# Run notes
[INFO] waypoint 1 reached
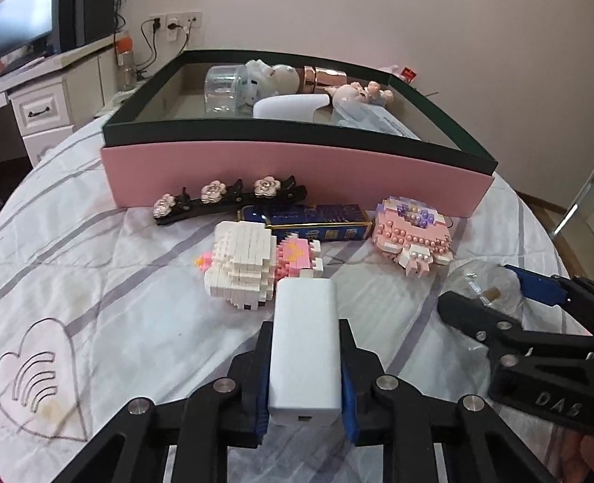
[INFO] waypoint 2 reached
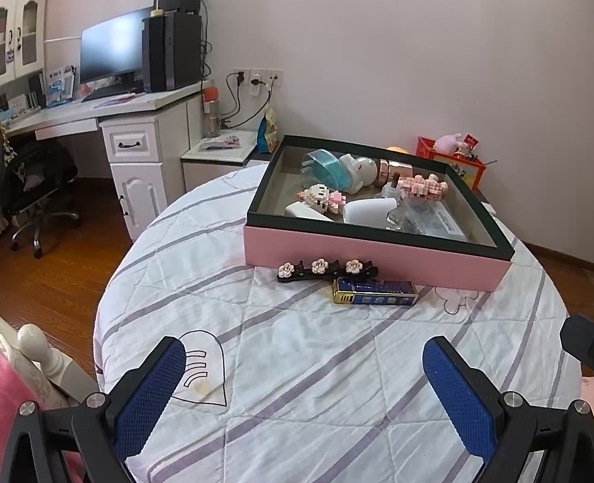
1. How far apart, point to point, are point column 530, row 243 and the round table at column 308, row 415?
Around 218.7 cm.
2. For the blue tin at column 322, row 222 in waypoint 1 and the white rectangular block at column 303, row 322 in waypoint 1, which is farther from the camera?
The blue tin.
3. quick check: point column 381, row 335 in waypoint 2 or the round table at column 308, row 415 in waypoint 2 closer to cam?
The round table at column 308, row 415 in waypoint 2 is in front.
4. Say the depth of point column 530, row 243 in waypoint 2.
That's 155.9 cm.
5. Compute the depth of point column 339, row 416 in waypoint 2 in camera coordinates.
The camera is 16.4 cm from point column 339, row 416 in waypoint 2.
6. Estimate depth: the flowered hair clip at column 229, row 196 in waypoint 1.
Estimated at 15.9 cm.
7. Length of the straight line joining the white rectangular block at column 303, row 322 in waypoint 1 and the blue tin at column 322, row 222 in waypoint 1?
That's roughly 8.0 cm.
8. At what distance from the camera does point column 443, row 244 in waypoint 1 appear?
About 15.4 cm.
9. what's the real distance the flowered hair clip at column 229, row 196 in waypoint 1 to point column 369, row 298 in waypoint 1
~9.6 cm
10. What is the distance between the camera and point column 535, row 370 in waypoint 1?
Maybe 6.9 cm.
